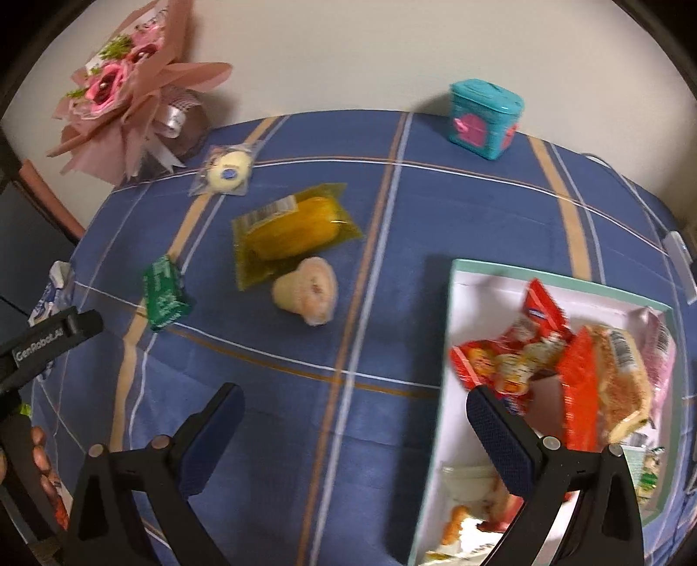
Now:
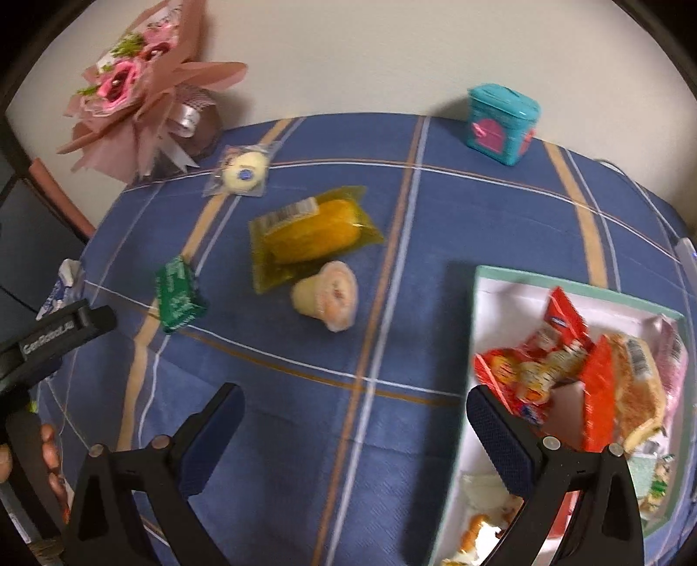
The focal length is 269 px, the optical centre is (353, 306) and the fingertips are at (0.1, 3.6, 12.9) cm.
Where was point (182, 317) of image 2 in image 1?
[168, 315]
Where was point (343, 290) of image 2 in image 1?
[322, 285]
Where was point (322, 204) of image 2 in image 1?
[301, 202]
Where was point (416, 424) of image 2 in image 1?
[395, 416]
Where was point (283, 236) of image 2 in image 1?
[264, 234]
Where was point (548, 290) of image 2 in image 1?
[526, 282]
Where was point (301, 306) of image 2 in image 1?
[281, 301]
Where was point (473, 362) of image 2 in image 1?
[449, 355]
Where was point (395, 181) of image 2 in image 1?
[376, 178]
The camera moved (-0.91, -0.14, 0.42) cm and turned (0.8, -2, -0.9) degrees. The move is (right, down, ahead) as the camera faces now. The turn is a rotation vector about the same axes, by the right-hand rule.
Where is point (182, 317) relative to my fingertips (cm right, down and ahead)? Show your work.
Match in image 1: (168, 315)
Lens distortion: too large to triangulate
Depth ≈ 20.6 cm
Right of the camera ≈ -15.3 cm
Down from the camera ≈ 1.0 cm
Offset = (right, down, depth) − fingertips = (-15.3, 1.0, 20.6) − (0.1, 3.6, 12.9) = (-15.4, -2.6, 7.7) cm
If I closed now, would that point be between the fingertips? no
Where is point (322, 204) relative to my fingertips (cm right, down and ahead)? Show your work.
Match in image 1: (301, 202)
Lens distortion: small
With the camera's turn undone = (301, 202) rotated by (-0.8, 2, 0.9) degrees = (313, 206)
Shift in x = 313 − 322 = -9 px, too small to triangulate
Depth ≈ 20.2 cm
Right of the camera ≈ -2.4 cm
Down from the camera ≈ -8.1 cm
Offset = (right, down, depth) − fingertips = (-2.4, -8.1, 20.2) − (0.1, 3.6, 12.9) = (-2.5, -11.7, 7.3) cm
If I closed now, would that point be between the fingertips? no
